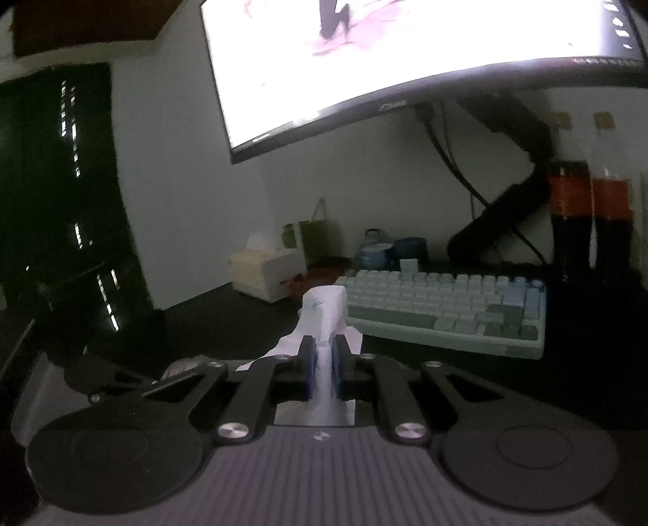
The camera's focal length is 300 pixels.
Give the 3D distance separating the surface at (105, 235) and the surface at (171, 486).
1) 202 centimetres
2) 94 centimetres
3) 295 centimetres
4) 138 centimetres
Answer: 4
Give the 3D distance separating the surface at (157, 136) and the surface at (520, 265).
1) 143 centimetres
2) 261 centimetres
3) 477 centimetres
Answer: 1
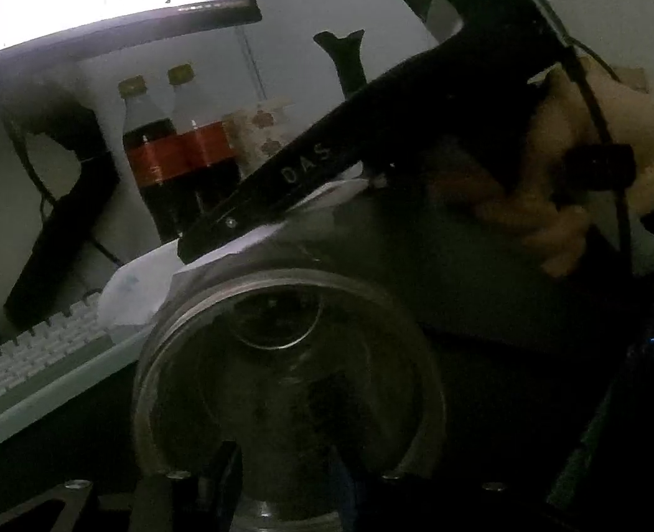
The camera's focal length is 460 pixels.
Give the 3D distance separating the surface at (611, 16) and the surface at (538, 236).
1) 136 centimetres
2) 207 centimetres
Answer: 1
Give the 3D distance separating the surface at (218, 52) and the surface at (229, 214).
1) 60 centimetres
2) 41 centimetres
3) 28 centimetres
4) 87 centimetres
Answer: 1
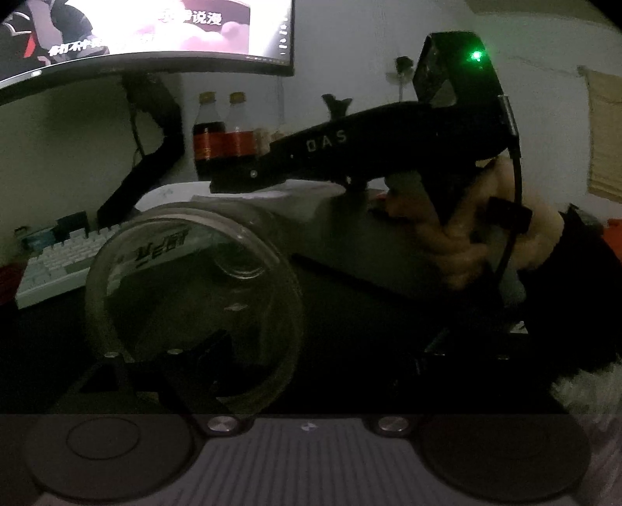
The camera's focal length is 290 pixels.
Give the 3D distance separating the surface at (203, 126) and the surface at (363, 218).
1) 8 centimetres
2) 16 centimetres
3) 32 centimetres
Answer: 3
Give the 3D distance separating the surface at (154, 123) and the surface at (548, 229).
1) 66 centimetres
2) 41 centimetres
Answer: 1
